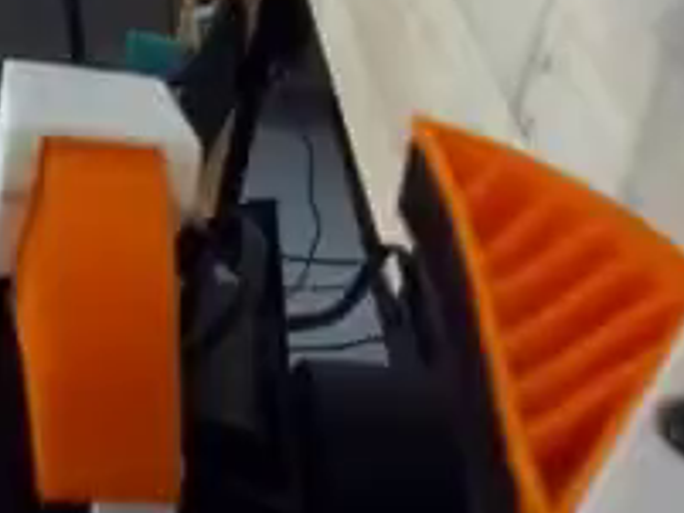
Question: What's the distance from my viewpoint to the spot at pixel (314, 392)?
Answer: Approximately 41.5 cm.

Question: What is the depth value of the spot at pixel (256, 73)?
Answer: Approximately 147.5 cm.

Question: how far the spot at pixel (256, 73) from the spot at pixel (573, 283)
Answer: Approximately 135.2 cm.

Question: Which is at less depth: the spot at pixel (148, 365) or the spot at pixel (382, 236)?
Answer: The spot at pixel (148, 365).

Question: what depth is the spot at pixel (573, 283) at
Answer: Approximately 14.7 cm.

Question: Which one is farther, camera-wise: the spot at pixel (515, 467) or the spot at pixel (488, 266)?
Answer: The spot at pixel (488, 266).

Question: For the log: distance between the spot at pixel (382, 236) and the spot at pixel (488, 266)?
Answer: Approximately 43.8 cm.

